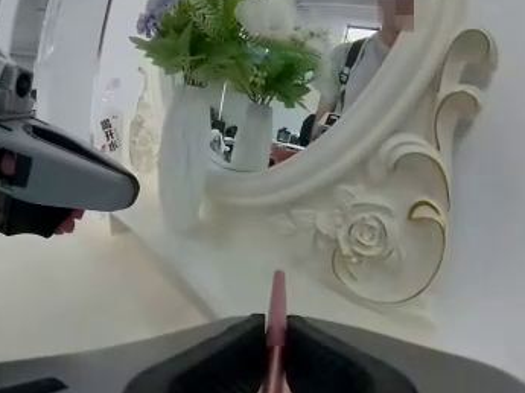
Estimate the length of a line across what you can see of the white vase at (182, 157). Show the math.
Actual size ≈ 6.6 cm
Opposite edges: (158, 155), (207, 160)
Size in the image = sqrt((207 - 158)^2 + (160 - 155)^2) = 49 px
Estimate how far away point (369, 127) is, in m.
0.213
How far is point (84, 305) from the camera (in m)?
0.253
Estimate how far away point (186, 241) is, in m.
0.318
